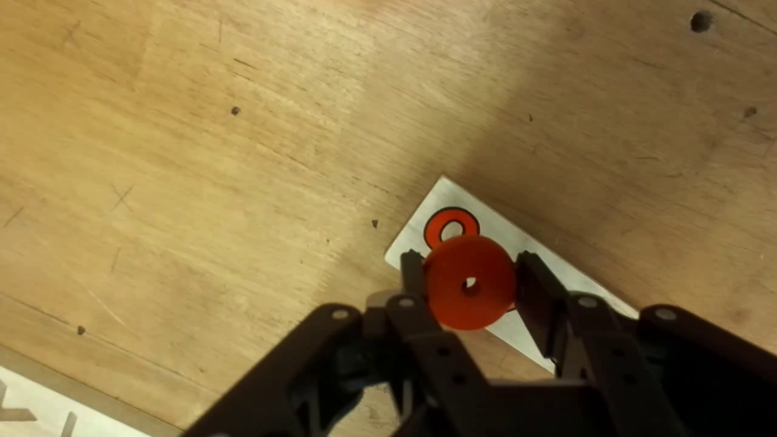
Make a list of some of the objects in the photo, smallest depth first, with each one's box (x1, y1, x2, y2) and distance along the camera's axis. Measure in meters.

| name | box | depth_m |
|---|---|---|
| white rectangular card | [385, 176, 638, 371] | 0.230 |
| white printed board | [0, 347, 181, 437] | 0.272 |

